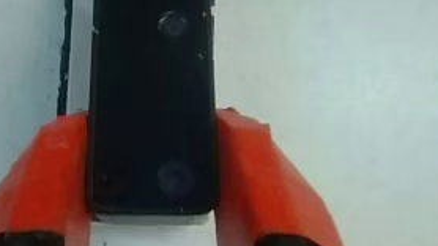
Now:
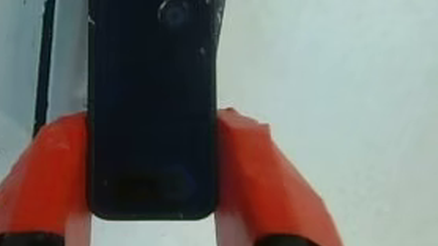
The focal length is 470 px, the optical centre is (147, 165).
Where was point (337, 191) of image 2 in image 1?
out of view
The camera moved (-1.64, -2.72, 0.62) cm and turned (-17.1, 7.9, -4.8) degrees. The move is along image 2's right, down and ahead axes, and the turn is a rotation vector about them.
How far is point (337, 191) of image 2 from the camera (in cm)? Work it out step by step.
Match in image 1: out of view, so can't triangulate
Depth by eye ≈ 17.7 cm
